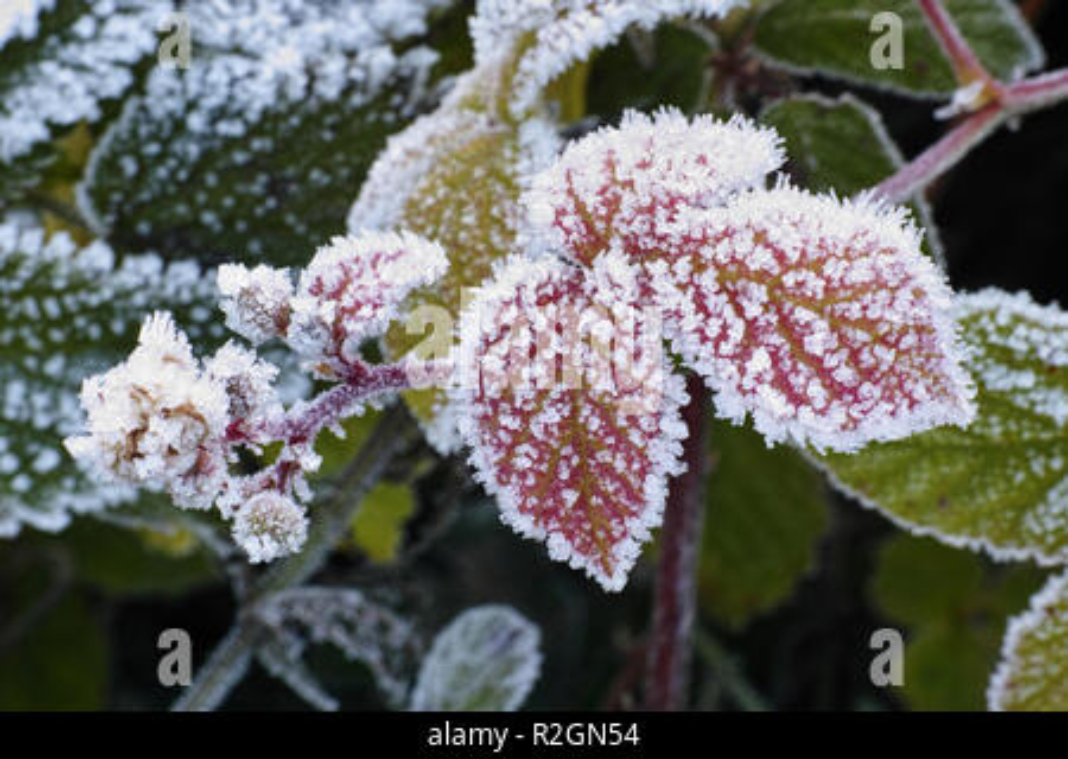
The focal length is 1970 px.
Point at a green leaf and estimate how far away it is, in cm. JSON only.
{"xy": [758, 525], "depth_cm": 32.6}
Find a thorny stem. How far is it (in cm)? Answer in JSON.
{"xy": [679, 565], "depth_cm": 26.1}
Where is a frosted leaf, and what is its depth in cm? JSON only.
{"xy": [454, 205], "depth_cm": 23.6}
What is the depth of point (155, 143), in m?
0.26
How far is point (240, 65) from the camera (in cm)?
25.4
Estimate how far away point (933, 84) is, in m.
0.26
